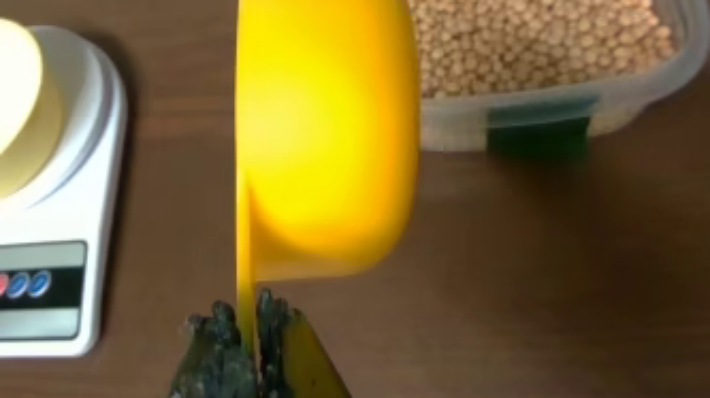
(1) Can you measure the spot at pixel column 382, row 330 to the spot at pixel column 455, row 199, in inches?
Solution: 3.1
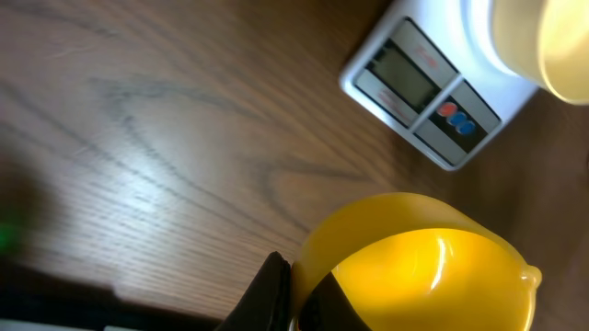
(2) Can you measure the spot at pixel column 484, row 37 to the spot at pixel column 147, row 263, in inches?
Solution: 12.0
